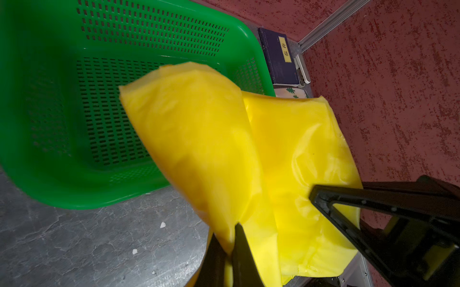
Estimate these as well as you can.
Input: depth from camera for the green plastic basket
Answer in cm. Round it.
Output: 21 cm
